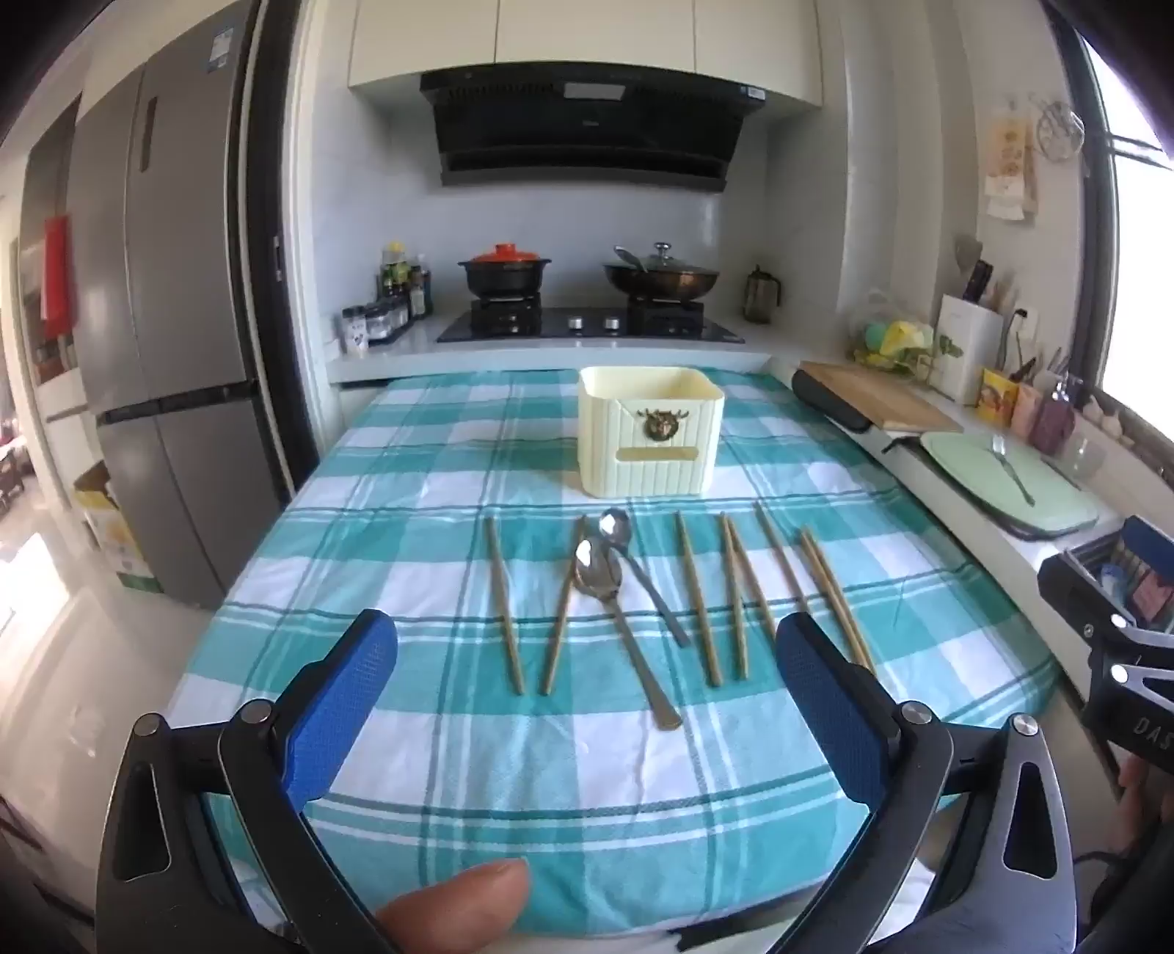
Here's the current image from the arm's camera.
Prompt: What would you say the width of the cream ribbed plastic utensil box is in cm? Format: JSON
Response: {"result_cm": 16.3}

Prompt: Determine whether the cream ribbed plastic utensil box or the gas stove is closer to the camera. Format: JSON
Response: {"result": "cream ribbed plastic utensil box"}

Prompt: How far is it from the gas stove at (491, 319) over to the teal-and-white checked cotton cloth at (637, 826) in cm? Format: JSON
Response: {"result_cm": 111.8}

